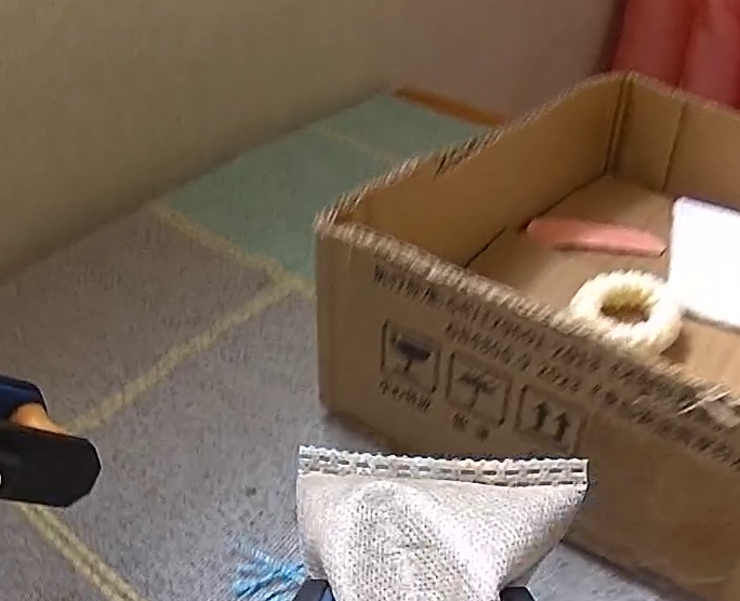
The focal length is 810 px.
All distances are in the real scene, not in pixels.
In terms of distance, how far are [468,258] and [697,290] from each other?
0.099 meters

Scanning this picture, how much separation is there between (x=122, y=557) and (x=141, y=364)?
93 millimetres

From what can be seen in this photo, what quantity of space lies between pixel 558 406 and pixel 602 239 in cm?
16.6

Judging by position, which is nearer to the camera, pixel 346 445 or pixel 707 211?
pixel 346 445

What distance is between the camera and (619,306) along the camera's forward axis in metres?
0.305

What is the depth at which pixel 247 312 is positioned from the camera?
0.336 m

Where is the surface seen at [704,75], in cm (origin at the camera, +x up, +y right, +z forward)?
(24.1, 33.7, 75.7)

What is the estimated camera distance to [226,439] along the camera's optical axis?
0.905 feet

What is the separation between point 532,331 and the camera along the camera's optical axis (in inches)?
8.29

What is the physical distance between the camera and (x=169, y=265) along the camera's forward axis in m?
0.364

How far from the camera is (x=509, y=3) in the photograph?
0.643 metres

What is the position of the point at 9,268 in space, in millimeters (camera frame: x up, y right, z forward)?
(20, -179, 373)

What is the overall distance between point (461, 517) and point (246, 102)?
0.374m

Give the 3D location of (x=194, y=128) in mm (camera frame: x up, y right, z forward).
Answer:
(98, -98, 439)

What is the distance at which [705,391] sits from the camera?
7.31 inches

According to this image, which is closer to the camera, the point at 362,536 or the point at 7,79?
the point at 362,536

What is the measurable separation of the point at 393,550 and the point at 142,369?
0.657 feet

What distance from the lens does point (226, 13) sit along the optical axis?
0.421 meters

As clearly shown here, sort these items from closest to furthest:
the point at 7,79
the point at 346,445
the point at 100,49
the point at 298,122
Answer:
the point at 346,445, the point at 7,79, the point at 100,49, the point at 298,122

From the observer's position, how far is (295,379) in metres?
0.302

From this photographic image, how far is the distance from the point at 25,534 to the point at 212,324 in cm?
12.0

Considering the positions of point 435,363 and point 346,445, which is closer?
point 435,363

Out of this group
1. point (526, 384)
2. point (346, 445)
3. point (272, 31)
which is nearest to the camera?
point (526, 384)
